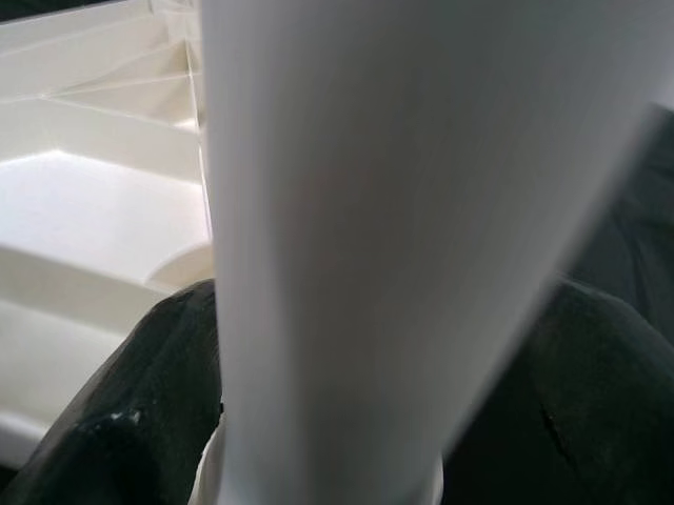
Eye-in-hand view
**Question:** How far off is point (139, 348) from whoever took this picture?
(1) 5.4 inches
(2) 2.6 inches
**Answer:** (2)

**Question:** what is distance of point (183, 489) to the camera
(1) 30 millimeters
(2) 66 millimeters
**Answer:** (2)

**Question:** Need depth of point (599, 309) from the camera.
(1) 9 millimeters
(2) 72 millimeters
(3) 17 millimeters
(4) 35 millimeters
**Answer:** (2)

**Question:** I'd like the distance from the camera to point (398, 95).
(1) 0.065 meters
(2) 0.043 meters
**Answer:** (1)

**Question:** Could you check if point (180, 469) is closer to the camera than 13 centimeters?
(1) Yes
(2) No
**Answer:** (1)

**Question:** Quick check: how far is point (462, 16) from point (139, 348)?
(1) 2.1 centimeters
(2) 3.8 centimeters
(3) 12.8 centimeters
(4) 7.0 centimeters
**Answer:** (4)

